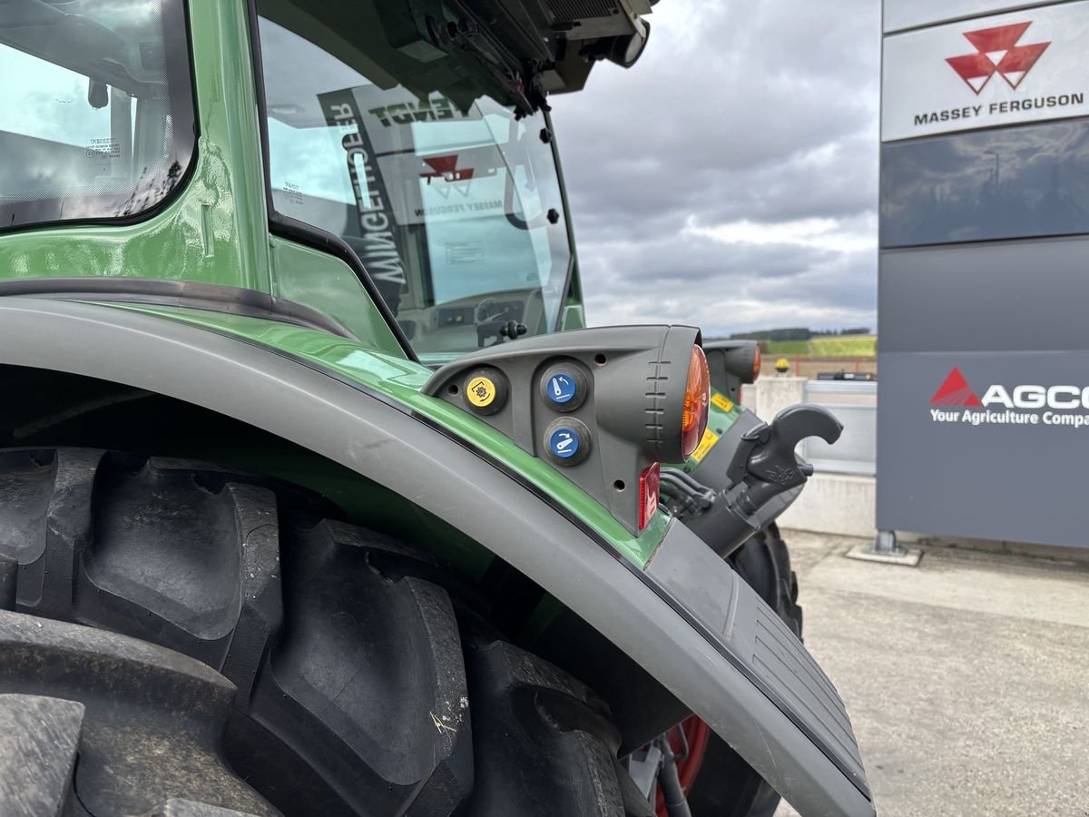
What depth does the camera see the tow hook at?

Estimated at 1.65 m.

Distance between the orange indicator lens at x=695, y=401 and the tow hook at x=759, y=475 please

About 0.68 m apart.

How far into the scene is the orange indicator lens at x=695, y=401, counting from the camera?

1.00 m or so.

Which one is closer up, point x=220, y=584 or point x=466, y=114?

The closer one is point x=220, y=584.

What's the range from the camera to point x=524, y=264?

It's about 1.94 m away.

